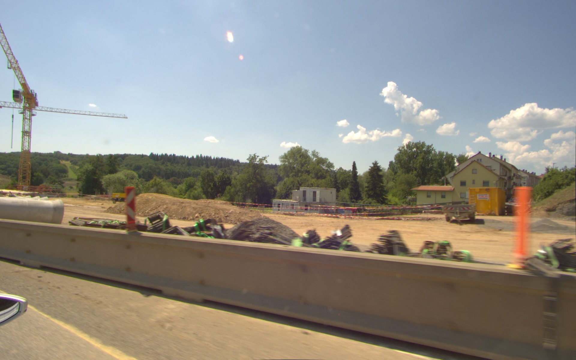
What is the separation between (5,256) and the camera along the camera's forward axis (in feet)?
20.1

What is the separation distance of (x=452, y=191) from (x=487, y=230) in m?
60.5

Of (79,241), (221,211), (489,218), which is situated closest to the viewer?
(79,241)

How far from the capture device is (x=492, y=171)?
79305 mm

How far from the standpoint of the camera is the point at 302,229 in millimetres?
17222

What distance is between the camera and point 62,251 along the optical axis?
17.8 feet

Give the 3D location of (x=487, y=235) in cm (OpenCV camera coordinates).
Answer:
(1006, 243, 1490)

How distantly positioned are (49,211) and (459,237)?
1995cm

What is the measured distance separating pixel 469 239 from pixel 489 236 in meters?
1.16

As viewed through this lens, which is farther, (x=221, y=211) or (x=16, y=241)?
(x=221, y=211)

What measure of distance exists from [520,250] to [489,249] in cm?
99

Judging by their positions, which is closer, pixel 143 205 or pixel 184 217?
pixel 184 217

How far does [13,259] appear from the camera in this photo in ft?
20.2

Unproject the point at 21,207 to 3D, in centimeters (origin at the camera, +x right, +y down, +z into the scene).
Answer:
(-1199, 95, 1323)

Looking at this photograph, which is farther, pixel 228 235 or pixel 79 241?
pixel 228 235

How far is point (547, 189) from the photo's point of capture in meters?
53.7

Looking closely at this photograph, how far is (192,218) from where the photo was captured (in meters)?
21.2

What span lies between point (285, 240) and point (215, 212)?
12.2m

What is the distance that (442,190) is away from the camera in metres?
71.6

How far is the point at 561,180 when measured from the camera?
5439cm

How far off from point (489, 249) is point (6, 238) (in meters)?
14.4

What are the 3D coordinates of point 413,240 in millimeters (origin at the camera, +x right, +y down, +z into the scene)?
(5980, 2497, 14030)

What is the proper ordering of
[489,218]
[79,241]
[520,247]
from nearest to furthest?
[79,241]
[520,247]
[489,218]
